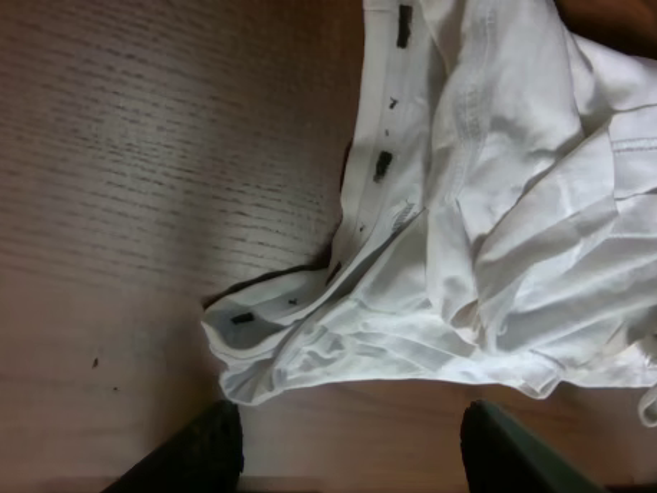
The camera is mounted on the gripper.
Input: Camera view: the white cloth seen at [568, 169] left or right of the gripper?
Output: right
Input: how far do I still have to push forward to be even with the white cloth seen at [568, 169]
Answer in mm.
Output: 128
